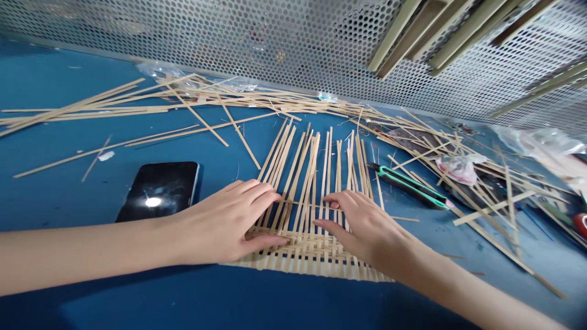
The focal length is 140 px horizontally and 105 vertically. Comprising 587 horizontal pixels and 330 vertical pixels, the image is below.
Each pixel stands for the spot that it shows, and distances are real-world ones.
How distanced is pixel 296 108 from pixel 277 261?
399mm

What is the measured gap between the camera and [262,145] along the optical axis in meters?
0.28

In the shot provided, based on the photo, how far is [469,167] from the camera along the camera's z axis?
31.9 cm

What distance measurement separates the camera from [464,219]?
0.835 ft

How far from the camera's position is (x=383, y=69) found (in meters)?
0.35

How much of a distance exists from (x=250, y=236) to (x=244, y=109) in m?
0.34

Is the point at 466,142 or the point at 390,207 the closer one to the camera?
the point at 390,207

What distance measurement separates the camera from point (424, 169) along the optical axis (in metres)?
0.32

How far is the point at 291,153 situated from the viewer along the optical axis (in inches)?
10.99

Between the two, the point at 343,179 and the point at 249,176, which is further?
the point at 343,179

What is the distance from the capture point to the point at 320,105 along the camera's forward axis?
1.315 ft

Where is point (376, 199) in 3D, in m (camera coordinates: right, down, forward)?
(0.139, 0.080, 0.249)

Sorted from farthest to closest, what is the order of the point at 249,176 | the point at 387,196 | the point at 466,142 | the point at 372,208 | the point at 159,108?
the point at 466,142 > the point at 159,108 > the point at 387,196 > the point at 249,176 > the point at 372,208

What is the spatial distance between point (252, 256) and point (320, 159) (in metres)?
0.22

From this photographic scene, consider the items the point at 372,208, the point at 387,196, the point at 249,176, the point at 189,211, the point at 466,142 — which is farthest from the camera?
the point at 466,142

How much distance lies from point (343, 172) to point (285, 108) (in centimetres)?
25.0

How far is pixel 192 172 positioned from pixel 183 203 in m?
0.06

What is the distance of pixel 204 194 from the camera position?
210 mm

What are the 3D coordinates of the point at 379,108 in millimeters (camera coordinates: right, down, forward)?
(267, -236, 459)

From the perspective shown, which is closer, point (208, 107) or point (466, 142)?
point (208, 107)

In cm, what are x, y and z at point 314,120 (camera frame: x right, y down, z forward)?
(4.5, -14.7, 36.0)

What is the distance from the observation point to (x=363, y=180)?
0.861ft

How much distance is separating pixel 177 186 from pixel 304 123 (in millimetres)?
287
